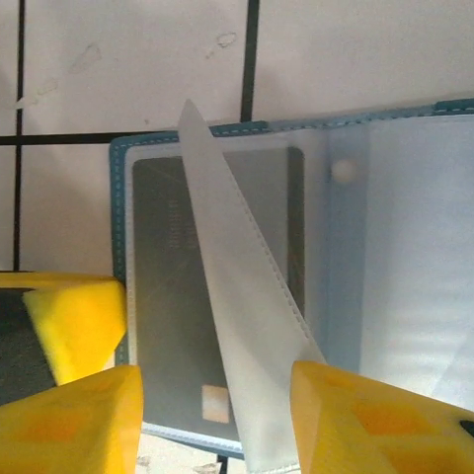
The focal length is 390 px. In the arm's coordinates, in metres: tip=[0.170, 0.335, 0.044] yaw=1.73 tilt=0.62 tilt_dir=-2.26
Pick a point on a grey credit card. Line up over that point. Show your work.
Grey credit card: at (172, 296)
Where the gripper would land: (259, 347)
Offset right in the picture ≈ -0.023 m
Offset up in the picture ≈ 0.017 m
Picture right, in the arm's axes = (cos(yaw), sin(yaw)) = (cos(1.73), sin(1.73)) = (-0.159, 0.987)
Picture up, in the arm's axes = (-sin(yaw), cos(yaw)) = (-0.987, -0.159)
Move = offset right × picture right + offset up × picture up = -0.023 × (-0.159, 0.987) + 0.017 × (-0.987, -0.159) = (-0.013, -0.025) m
Goal = tip + move = (0.170, 0.335) + (-0.013, -0.025) = (0.157, 0.310) m
Length of the move = √((-0.013)² + (-0.025)²) = 0.028 m
Lined up to begin with (within 0.02 m)? 0.028 ≥ 0.02, so no
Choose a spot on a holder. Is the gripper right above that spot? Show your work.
Holder: at (119, 197)
Where the gripper would land: (259, 347)
Offset right in the picture ≈ -0.049 m
Offset up in the picture ≈ 0.049 m
Picture right, in the arm's axes = (cos(yaw), sin(yaw)) = (cos(1.73), sin(1.73)) = (-0.159, 0.987)
Picture up, in the arm's axes = (-sin(yaw), cos(yaw)) = (-0.987, -0.159)
Move = offset right × picture right + offset up × picture up = -0.049 × (-0.159, 0.987) + 0.049 × (-0.987, -0.159) = (-0.041, -0.056) m
Goal = tip + move = (0.170, 0.335) + (-0.041, -0.056) = (0.129, 0.279) m
Length of the move = √((-0.041)² + (-0.056)²) = 0.069 m
Lined up (within 0.02 m)? 0.069 ≥ 0.02, so no
